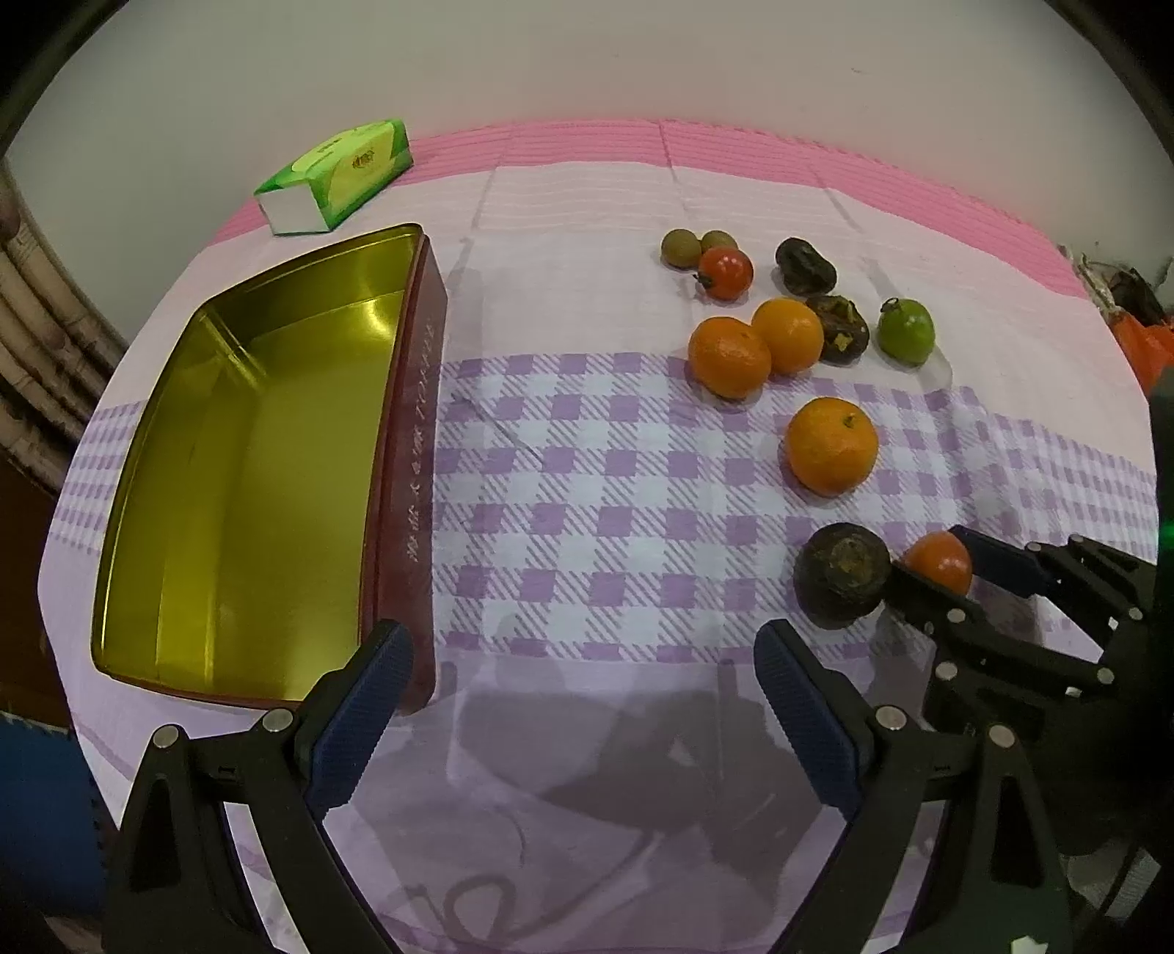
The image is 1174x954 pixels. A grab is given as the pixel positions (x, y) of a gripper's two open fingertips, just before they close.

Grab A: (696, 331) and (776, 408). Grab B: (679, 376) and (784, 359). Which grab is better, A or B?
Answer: A

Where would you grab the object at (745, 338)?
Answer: [[663, 346], [836, 376]]

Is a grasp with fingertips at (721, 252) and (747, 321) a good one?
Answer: No

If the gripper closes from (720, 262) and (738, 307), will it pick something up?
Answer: Yes

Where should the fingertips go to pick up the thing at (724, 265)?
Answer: [[674, 280], [766, 290]]

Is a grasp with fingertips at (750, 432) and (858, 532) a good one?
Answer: No

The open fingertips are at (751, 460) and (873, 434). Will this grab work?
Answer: Yes

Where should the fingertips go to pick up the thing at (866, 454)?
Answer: [[768, 412], [875, 505]]

